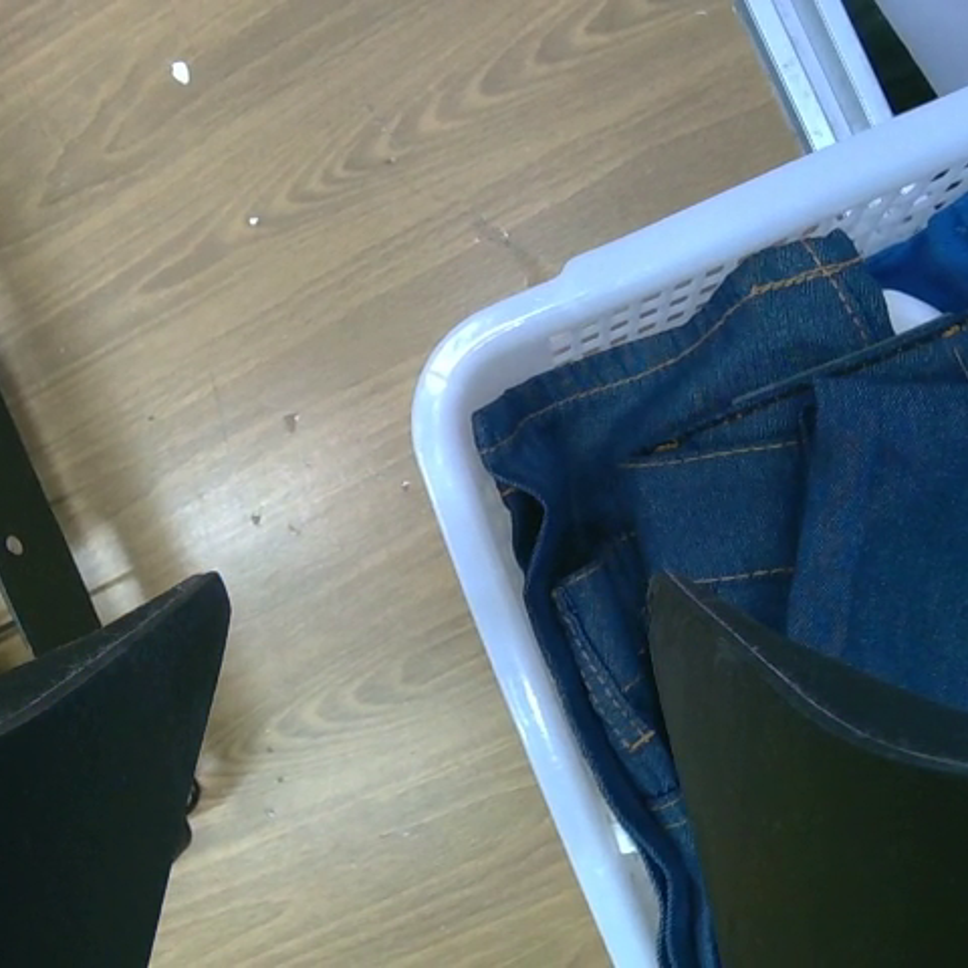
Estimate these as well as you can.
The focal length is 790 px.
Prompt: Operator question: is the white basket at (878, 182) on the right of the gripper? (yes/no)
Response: Yes.

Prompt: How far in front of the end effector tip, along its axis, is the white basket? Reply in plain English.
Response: About 5.2 inches.

